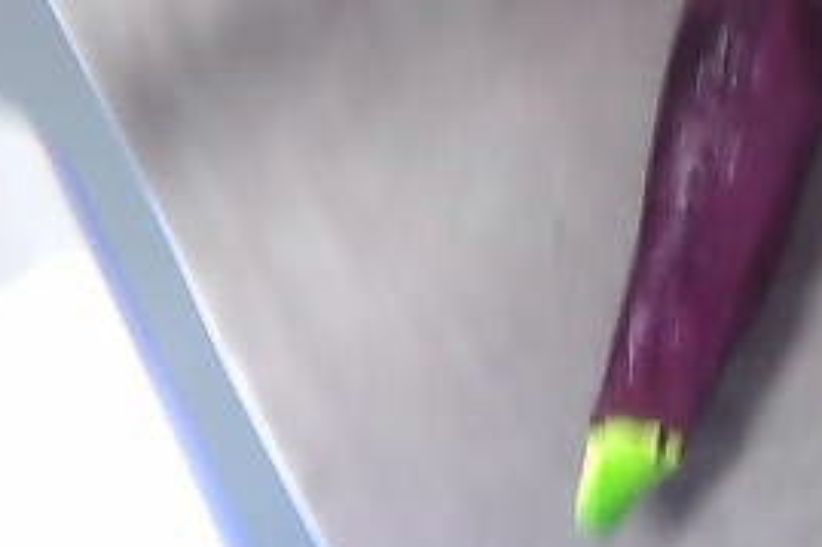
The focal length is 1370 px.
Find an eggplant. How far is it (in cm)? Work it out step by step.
Location: (744, 102)
Opposite edges: (640, 231), (775, 260)
Size in the image = sqrt((775 - 640)^2 + (260 - 231)^2) = 138 px
Actual size ≈ 3.6 cm
Depth = focal length * actual size / size in the image = 1370 * 3.6 / 138 = 35.7 cm
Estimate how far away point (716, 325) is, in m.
0.37
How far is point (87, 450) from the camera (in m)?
0.47
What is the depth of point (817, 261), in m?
0.38
